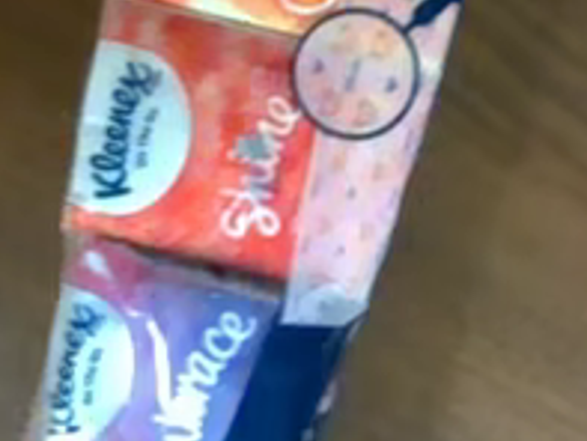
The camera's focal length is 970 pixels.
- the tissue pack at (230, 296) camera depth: 20.5 cm
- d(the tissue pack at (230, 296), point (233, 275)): 0.5 cm
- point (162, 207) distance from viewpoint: 20.6 cm
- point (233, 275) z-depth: 20.7 cm
